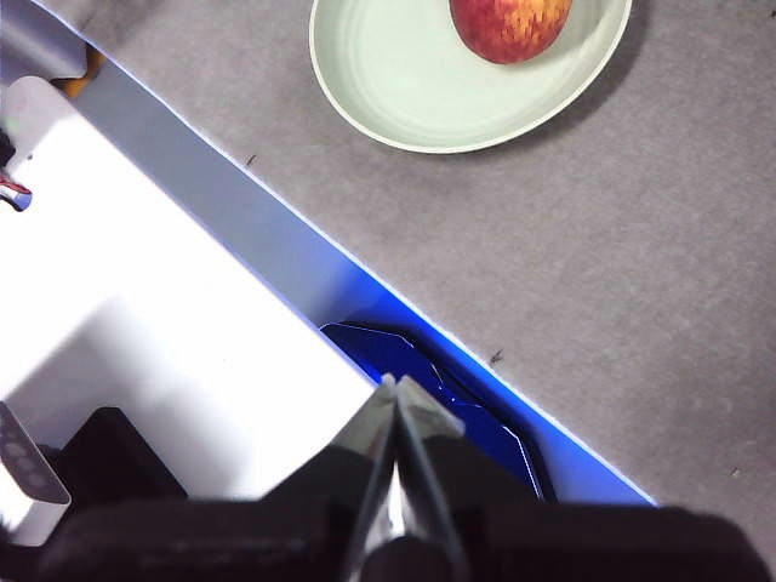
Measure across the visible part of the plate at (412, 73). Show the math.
Physical size ≈ 17.3 cm
Edges: (317, 76), (595, 76)
Size in the image = 595 − 317 = 278 px
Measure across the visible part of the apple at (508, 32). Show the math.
Physical size ≈ 5.8 cm
Edges: (457, 32), (560, 32)
Size in the image = 560 − 457 = 103 px
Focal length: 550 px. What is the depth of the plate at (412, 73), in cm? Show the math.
Depth = focal length × physical size / size in the image = 550 × 17.3 / 278 = 34.2 cm
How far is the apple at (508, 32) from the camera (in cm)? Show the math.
Depth = focal length × physical size / size in the image = 550 × 5.8 / 103 = 31.0 cm
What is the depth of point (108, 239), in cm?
40.9
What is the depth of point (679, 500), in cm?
27.2
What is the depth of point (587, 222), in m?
0.314
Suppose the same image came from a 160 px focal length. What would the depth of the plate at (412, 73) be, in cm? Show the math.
Depth = focal length × physical size / size in the image = 160 × 17.3 / 278 = 10.0 cm
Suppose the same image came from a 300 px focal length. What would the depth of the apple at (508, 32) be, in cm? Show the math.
Depth = focal length × physical size / size in the image = 300 × 5.8 / 103 = 16.9 cm
